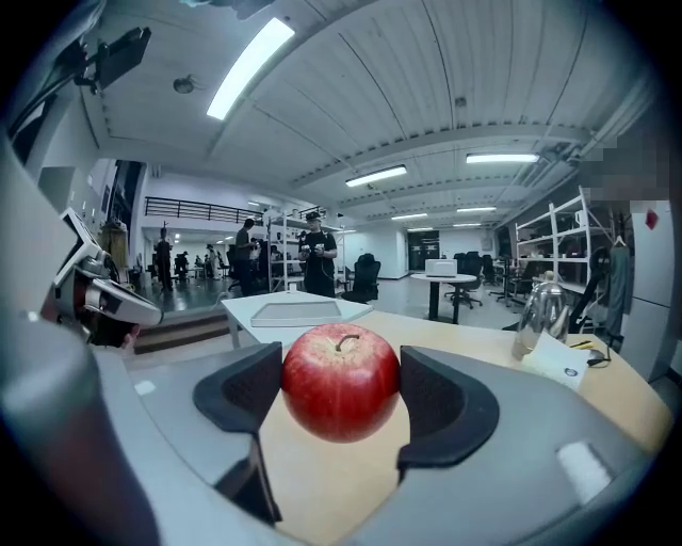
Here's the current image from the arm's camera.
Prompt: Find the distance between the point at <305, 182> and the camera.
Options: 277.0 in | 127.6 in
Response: 127.6 in

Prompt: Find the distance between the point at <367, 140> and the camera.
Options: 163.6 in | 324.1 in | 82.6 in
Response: 82.6 in

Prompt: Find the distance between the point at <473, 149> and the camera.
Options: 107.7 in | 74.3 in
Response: 74.3 in

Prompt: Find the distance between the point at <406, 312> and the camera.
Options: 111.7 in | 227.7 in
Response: 111.7 in

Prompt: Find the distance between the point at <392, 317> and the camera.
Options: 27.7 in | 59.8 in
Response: 27.7 in

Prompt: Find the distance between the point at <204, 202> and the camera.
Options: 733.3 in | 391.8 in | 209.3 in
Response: 209.3 in

